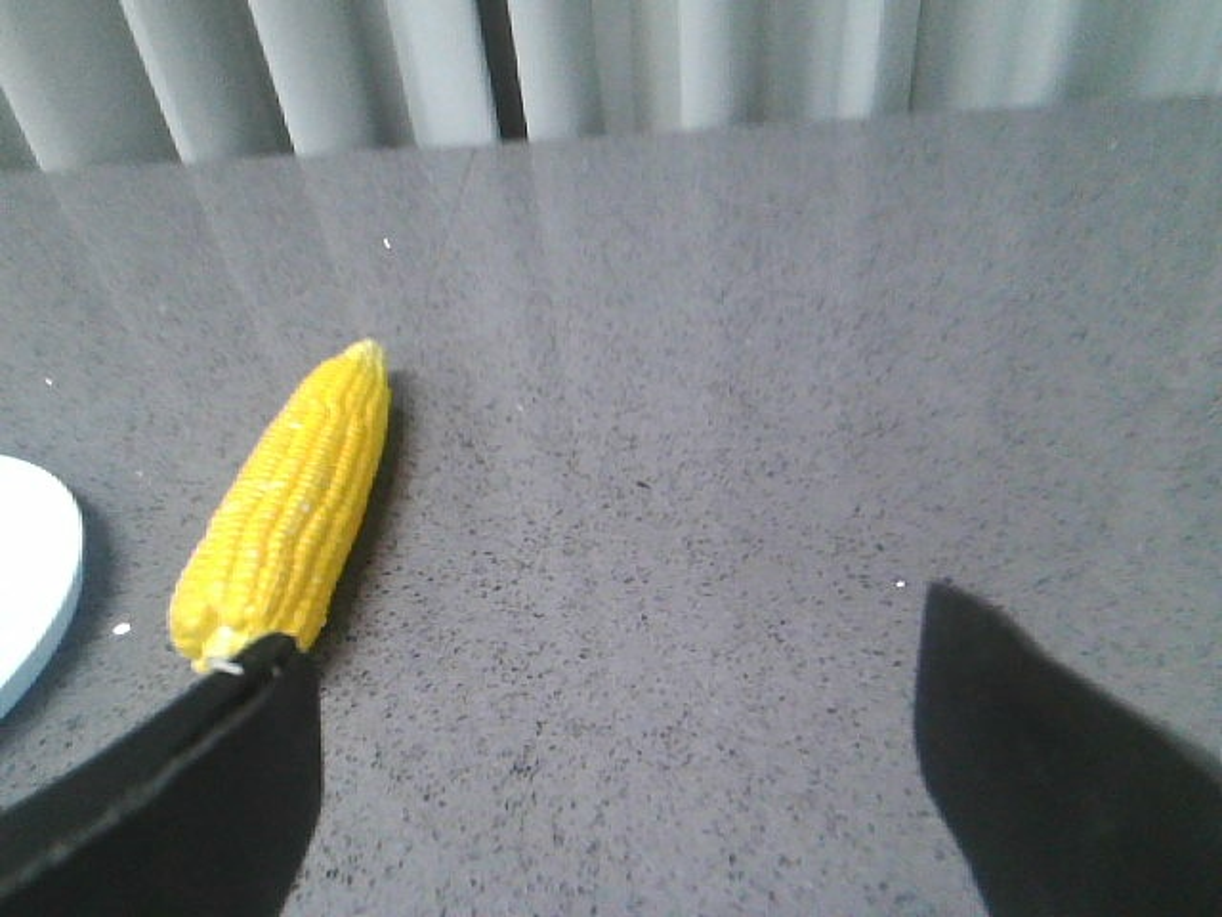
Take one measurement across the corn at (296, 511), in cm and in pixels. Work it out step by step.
Actual span: about 4.8 cm
Edges: (236, 479), (353, 542)
Span in pixels = sqrt((353 - 236)^2 + (542 - 479)^2) = 133 px
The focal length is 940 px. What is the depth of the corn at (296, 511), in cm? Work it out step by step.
Distance from the camera = focal length * actual span / span in pixels = 940 * 4.8 / 133 = 33.9 cm
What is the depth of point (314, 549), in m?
0.339
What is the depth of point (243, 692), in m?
0.096
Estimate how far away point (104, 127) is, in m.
0.702
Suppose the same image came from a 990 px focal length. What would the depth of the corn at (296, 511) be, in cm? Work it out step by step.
Distance from the camera = focal length * actual span / span in pixels = 990 * 4.8 / 133 = 35.7 cm
